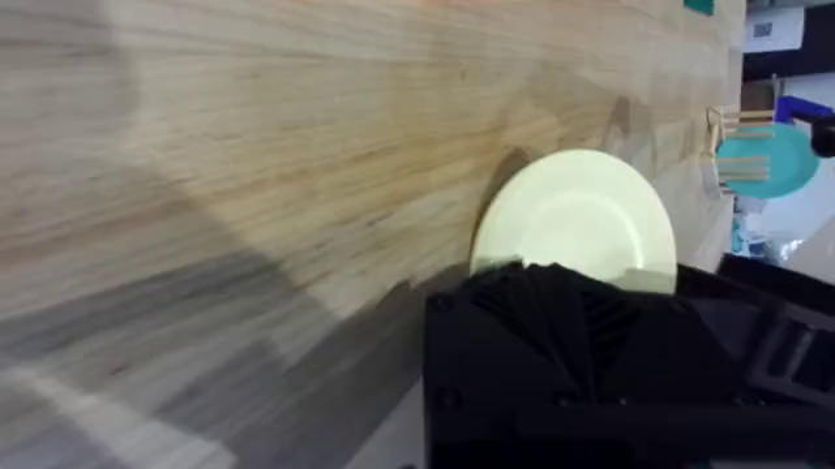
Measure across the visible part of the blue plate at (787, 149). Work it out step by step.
Actual span ≈ 10.2 cm
Edge pixels: (758, 128), (781, 196)
Apparent span = √((781 - 758)² + (196 - 128)²) = 72 px
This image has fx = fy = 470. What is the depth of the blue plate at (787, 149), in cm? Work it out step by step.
Distance from the camera = focal length × actual span / apparent span = 470 × 10.2 / 72 = 66.6 cm
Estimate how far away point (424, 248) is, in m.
0.17
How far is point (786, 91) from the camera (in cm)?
205.1
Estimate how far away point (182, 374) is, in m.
0.11
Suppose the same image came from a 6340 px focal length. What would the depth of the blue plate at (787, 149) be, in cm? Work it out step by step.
Distance from the camera = focal length × actual span / apparent span = 6340 × 10.2 / 72 = 898.2 cm
